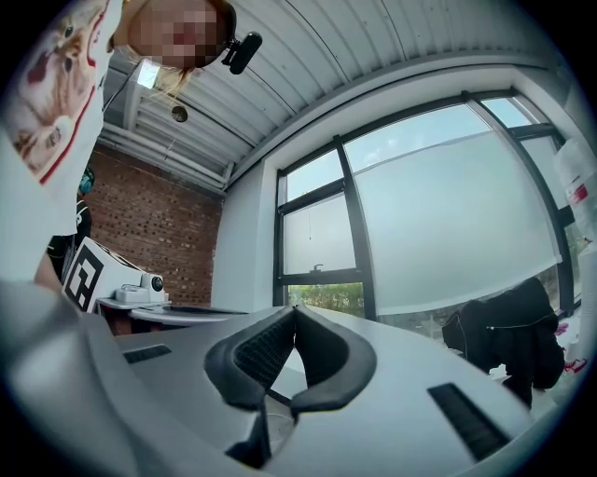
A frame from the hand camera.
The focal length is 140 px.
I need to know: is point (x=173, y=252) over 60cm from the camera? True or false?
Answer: true
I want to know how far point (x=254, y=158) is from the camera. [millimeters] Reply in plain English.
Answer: From the viewpoint of this photo, point (x=254, y=158) is 1961mm away.
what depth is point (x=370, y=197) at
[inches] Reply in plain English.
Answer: From where the picture was taken, point (x=370, y=197) is about 46.4in away.
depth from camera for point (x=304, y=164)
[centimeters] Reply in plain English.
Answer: Point (x=304, y=164) lies at roughly 182.0cm from the camera.
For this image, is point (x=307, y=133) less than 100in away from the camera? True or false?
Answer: true
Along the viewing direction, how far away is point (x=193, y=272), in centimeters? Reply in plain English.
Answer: The camera is separated from point (x=193, y=272) by 172.7cm.
